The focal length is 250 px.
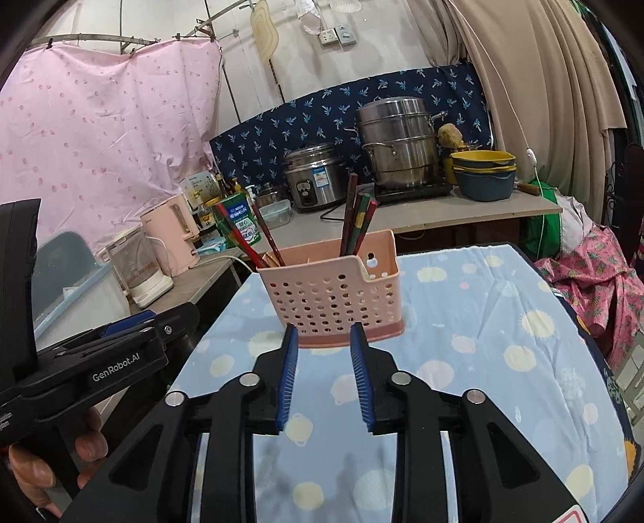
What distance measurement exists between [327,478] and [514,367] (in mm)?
257

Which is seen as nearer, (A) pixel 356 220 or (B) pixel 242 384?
(B) pixel 242 384

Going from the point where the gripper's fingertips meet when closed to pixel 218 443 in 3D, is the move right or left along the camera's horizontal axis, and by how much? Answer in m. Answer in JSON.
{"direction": "left", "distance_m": 0.029}

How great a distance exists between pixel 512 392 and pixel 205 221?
1.166 m

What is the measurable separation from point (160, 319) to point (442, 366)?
0.304m

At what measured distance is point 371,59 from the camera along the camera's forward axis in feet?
2.976

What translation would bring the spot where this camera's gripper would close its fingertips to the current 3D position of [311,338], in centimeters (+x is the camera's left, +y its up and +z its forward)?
(2.0, -6.7, 24.3)

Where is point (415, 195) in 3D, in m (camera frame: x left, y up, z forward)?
(-0.316, 0.258, 0.791)

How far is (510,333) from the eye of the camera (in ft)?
0.904

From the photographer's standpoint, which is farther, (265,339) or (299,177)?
(299,177)

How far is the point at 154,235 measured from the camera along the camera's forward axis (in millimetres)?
656

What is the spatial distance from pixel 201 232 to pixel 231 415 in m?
1.040

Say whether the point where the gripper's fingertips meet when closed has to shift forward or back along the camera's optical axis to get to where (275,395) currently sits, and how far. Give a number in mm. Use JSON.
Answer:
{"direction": "back", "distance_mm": 55}

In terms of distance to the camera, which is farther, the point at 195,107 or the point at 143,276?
the point at 195,107

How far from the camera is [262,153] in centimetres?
118.1

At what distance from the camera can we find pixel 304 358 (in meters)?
0.357

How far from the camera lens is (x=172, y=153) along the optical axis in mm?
934

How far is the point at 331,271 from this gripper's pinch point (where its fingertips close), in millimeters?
181

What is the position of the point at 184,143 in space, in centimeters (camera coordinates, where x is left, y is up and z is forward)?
(68.9, 62.9, 97.8)

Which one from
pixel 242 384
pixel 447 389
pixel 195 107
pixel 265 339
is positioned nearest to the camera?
pixel 242 384

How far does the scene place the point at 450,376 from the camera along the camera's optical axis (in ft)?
0.846

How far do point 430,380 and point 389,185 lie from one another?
72.1 centimetres

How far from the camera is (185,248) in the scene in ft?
2.430

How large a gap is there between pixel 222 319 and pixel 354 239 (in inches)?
14.17

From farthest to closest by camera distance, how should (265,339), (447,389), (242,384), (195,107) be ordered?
(195,107)
(265,339)
(447,389)
(242,384)

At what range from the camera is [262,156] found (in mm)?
1192

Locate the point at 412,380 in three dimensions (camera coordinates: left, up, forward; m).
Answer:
(-0.030, -0.038, 0.075)
